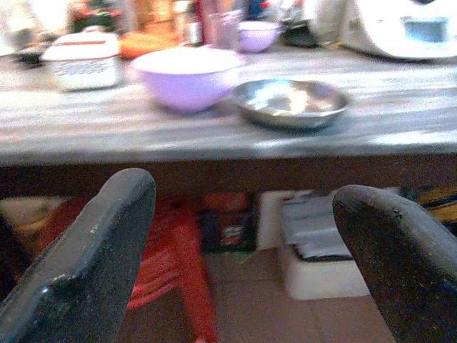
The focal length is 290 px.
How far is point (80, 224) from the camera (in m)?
0.067
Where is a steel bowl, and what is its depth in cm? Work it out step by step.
Pixel: (284, 103)
Endpoints: (234, 100), (346, 107)
Apparent span = √((346 − 234)² + (107 − 100)²) = 112 px
Real span ≈ 15.6 cm
Depth = focal length × real span ÷ apparent span = 290 × 15.6 ÷ 112 = 40.4 cm
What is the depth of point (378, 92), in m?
0.511
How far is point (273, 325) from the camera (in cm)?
87.1
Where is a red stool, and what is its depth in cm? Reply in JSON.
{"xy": [172, 264], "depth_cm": 57.1}
